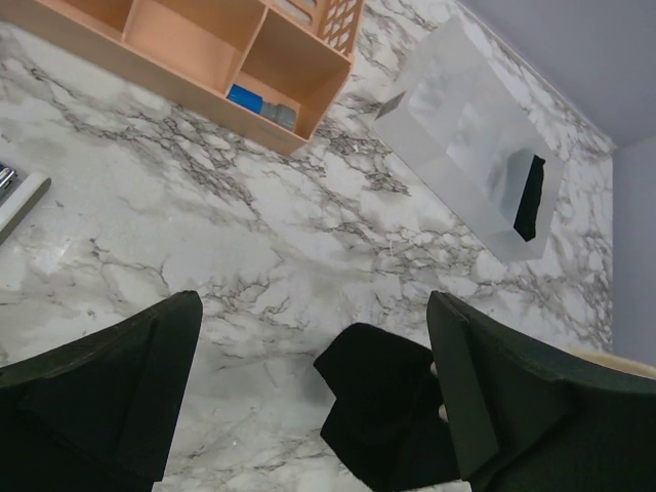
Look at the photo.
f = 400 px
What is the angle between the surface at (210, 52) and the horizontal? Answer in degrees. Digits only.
12
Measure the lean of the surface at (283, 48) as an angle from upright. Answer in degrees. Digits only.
2
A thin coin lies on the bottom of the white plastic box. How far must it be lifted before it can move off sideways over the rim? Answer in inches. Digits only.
2.2
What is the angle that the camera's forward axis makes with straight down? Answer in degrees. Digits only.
34
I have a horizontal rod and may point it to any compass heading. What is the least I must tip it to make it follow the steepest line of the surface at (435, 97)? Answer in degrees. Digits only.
0
